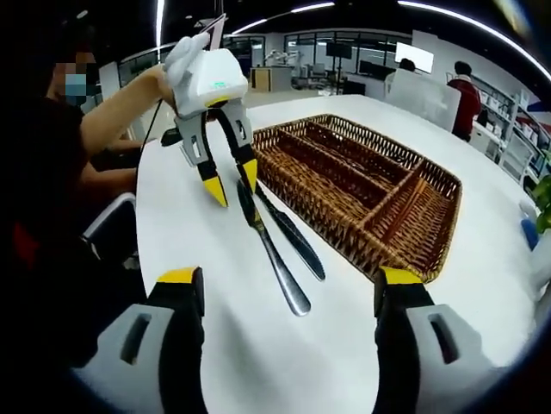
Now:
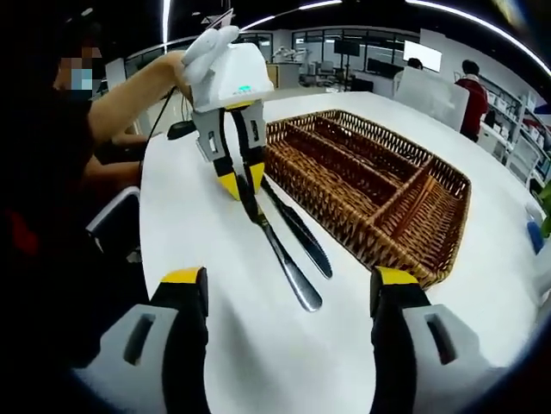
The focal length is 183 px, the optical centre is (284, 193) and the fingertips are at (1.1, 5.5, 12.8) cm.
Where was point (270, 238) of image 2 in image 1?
[264, 242]
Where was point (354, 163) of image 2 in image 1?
[344, 168]
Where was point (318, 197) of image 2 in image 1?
[310, 202]
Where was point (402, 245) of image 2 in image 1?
[393, 247]
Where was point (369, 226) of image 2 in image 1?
[359, 230]
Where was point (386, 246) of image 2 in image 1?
[377, 248]
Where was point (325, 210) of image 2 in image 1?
[316, 214]
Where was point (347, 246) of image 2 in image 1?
[339, 249]
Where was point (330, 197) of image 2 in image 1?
[321, 202]
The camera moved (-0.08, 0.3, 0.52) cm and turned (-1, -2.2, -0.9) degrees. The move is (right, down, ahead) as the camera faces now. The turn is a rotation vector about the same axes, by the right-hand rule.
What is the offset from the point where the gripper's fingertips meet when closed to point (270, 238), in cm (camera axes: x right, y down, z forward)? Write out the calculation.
In image 1: (264, 242)
Lens distortion: small
Without the rotation = (264, 242) rotated by (1, 2.2, 0.9) degrees = (270, 238)
Parallax in x = 270 - 270 = 0 px, too small to triangulate
Depth ≈ 20.0 cm
Right of the camera = (x - centre x) * depth / focal length = (270 - 284) * 20.0 / 183 = -1.5 cm
Down from the camera = (y - centre y) * depth / focal length = (238 - 193) * 20.0 / 183 = 4.9 cm
From the fingertips = (right, down, depth) - fingertips = (-1.5, 4.9, 20.0) - (1.1, 5.5, 12.8) = (-2.6, -0.6, 7.2) cm
Would closing now pinch that exact spot? no
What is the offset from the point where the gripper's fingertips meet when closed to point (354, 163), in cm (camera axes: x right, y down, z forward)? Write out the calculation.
In image 1: (344, 168)
Lens distortion: small
Without the rotation = (344, 168) rotated by (1, 2.2, 0.9) degrees = (352, 165)
Parallax in x = 352 - 354 = -2 px, too small to triangulate
Depth ≈ 23.8 cm
Right of the camera ≈ 9.6 cm
Down from the camera ≈ -4.2 cm
From the fingertips = (right, down, depth) - fingertips = (9.6, -4.2, 23.8) - (1.1, 5.5, 12.8) = (8.5, -9.7, 11.0) cm
Would closing now pinch that exact spot? no
